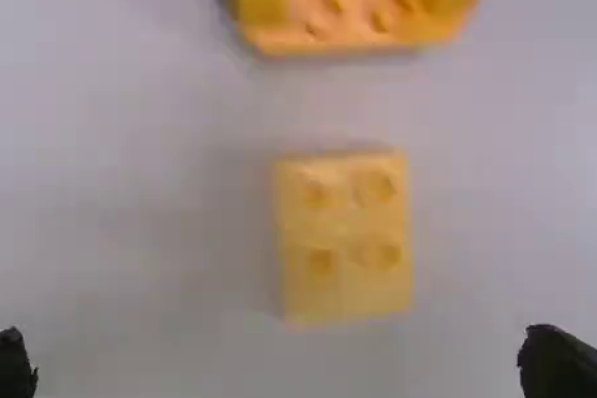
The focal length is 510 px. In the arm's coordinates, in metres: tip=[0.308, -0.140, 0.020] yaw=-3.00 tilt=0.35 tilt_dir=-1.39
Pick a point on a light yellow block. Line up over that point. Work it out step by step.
Light yellow block: at (340, 204)
Spot straight below the gripper: (279, 286)
Offset right in the image ~ 0.015 m
Offset up in the image ~ 0.022 m
Image right, in the arm's axes = (cos(yaw), sin(yaw)) = (cos(-3.00), sin(-3.00)) = (-0.990, -0.141)
Image up, in the arm's axes = (-sin(yaw), cos(yaw)) = (0.141, -0.990)
Move = offset right * image right + offset up * image up = 0.015 * (-0.990, -0.141) + 0.022 * (0.141, -0.990) = (-0.012, -0.024) m
Target = tip + move = (0.308, -0.140) + (-0.012, -0.024) = (0.296, -0.164) m
Length of the move = sqrt((-0.012)**2 + (-0.024)**2) = 0.027 m
Lined up to begin with (within 0.02 m)? 0.027 >= 0.02, so no
